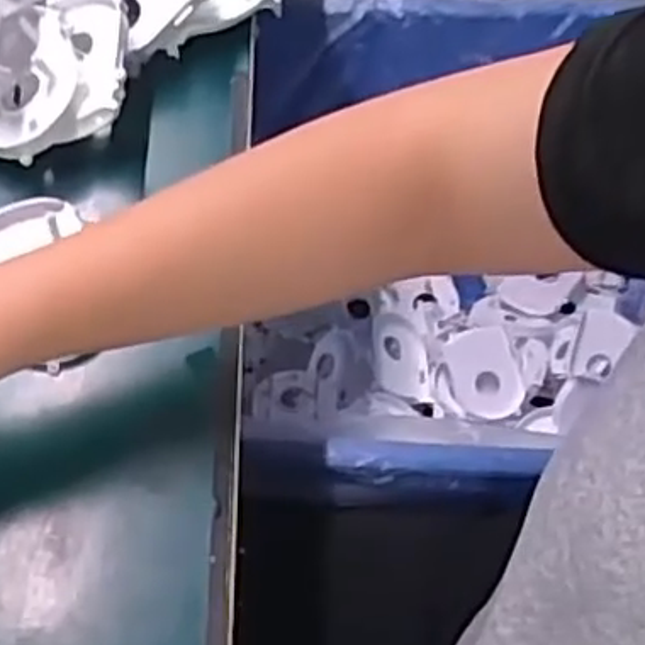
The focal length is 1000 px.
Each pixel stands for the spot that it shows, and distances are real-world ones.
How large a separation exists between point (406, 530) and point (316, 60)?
41.3 centimetres

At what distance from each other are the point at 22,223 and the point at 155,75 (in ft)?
0.415

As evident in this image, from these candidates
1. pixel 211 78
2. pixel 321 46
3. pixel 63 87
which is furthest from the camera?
pixel 321 46

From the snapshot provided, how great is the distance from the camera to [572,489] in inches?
12.84

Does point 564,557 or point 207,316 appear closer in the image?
point 564,557

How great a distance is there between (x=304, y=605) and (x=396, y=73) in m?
0.453

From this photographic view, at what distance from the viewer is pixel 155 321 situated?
1.349 ft

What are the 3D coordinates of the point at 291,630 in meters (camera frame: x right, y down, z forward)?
(-0.018, 0.180, 0.576)

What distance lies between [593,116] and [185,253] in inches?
6.31

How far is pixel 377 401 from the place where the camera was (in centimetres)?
83.2

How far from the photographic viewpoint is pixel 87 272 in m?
0.397

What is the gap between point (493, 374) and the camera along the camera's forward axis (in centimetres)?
89.6

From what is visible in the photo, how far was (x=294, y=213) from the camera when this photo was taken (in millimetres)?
409

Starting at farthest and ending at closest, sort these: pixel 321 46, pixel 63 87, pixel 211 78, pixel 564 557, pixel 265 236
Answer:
pixel 321 46
pixel 211 78
pixel 63 87
pixel 265 236
pixel 564 557

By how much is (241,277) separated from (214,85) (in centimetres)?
18.9

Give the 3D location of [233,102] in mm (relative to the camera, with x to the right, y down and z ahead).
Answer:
(-50, -119, 562)

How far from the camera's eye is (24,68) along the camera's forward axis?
20.26 inches

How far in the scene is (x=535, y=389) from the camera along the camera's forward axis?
893 millimetres

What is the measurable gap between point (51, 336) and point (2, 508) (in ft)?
0.306

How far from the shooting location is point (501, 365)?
900 mm

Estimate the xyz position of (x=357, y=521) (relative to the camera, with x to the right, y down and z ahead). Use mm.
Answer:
(21, 122, 611)

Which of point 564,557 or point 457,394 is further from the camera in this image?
point 457,394
